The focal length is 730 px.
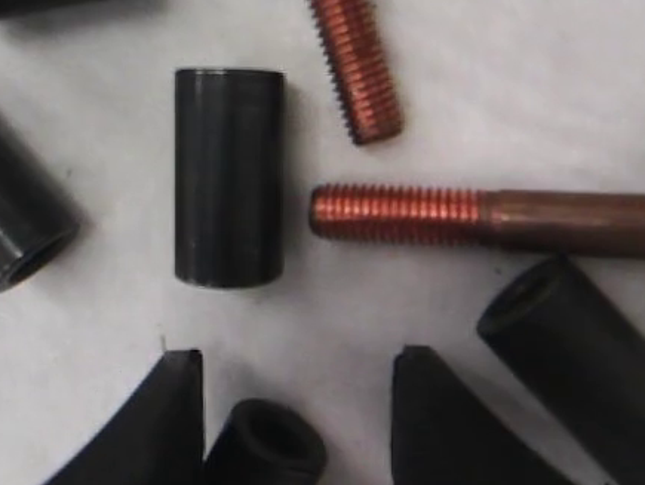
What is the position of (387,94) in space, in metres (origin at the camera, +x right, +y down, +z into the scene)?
(0.010, -0.023, 0.110)

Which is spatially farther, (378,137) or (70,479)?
(378,137)

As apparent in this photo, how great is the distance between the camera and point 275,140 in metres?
0.11

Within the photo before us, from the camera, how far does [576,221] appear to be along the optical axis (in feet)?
0.35

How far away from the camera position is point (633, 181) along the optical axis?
11.3 cm

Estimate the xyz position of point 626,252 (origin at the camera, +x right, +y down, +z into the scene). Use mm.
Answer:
(44, 1, 107)

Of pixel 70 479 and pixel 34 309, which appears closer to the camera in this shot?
pixel 70 479

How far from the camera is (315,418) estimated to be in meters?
0.13

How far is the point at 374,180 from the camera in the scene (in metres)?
0.12

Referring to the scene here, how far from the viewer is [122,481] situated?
0.08m

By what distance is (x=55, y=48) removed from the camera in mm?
123

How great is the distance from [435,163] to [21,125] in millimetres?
73

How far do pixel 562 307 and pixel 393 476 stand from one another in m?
0.03

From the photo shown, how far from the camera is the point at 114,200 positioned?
12.7 cm

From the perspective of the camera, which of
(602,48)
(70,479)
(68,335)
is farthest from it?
(68,335)

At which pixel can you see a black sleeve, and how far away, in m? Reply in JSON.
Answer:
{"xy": [261, 447], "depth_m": 0.113}

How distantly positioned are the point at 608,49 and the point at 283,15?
51 mm

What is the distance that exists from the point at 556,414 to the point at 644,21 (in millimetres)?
60
